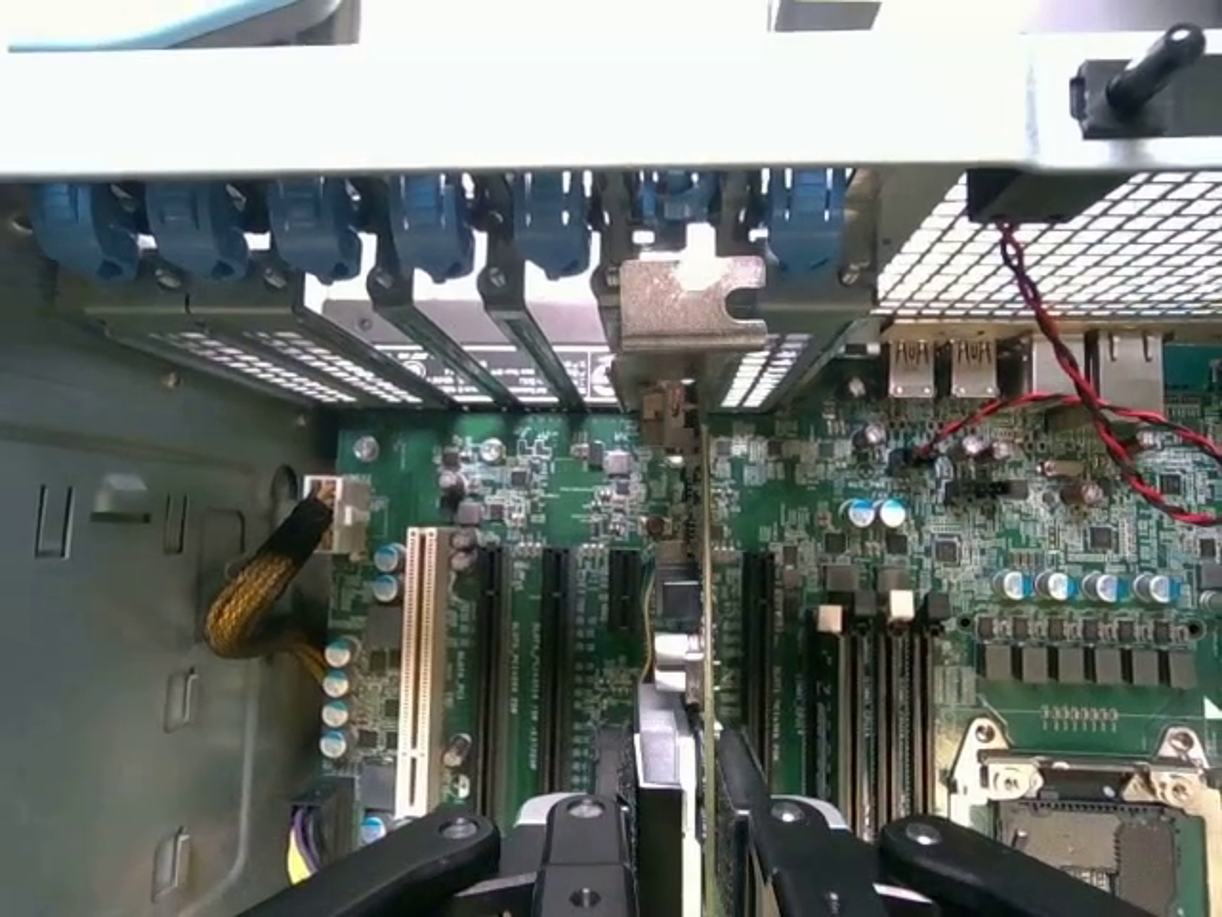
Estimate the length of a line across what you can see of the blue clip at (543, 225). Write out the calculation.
Physical span ≈ 1.2 cm
Edges: (513, 228), (586, 223)
Apparent span = √((586 - 513)² + (228 - 223)²) = 73 px
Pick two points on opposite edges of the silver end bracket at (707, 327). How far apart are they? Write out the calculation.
Physical span ≈ 2.7 cm
Edges: (619, 327), (766, 327)
Apparent span = 766 - 619 = 147 px
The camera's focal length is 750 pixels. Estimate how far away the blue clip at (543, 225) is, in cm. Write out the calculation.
Distance from the camera = focal length × physical span / apparent span = 750 × 1.2 / 73 = 12.3 cm
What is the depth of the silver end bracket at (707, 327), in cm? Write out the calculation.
Distance from the camera = focal length × physical span / apparent span = 750 × 2.7 / 147 = 13.8 cm
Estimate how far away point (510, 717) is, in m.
0.23
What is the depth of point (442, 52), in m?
0.09
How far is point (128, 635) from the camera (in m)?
0.16
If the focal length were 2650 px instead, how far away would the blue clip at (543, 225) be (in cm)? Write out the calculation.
Distance from the camera = focal length × physical span / apparent span = 2650 × 1.2 / 73 = 43.6 cm
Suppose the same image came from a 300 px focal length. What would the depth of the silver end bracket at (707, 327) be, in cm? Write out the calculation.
Distance from the camera = focal length × physical span / apparent span = 300 × 2.7 / 147 = 5.5 cm
